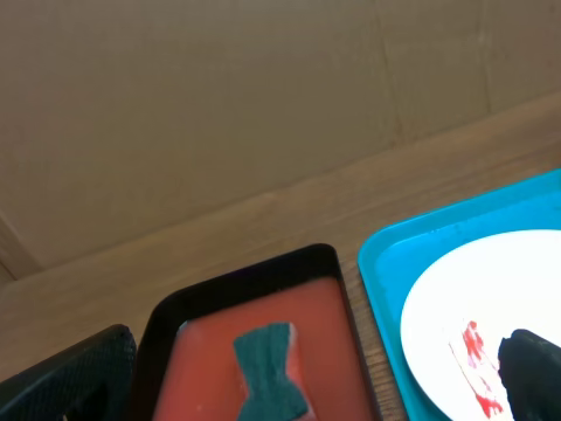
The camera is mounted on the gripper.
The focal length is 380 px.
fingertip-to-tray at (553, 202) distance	36.0 centimeters
